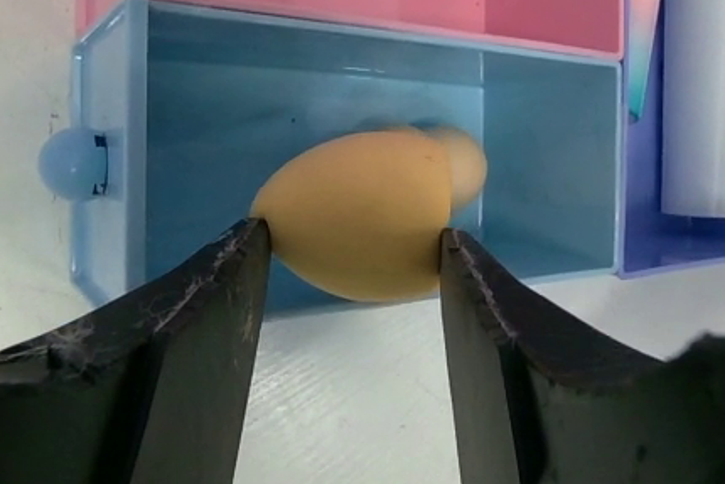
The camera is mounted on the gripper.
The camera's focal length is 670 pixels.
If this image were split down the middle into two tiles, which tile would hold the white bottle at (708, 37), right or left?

right

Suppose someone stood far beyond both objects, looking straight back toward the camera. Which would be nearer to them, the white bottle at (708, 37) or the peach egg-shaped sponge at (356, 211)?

the white bottle

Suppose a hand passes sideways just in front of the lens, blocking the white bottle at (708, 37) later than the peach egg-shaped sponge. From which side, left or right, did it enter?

left

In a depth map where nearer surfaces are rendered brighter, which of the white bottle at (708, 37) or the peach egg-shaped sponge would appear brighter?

the peach egg-shaped sponge

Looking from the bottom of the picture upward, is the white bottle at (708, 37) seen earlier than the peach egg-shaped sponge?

no

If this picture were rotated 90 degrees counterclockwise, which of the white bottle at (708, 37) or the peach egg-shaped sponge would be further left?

the white bottle

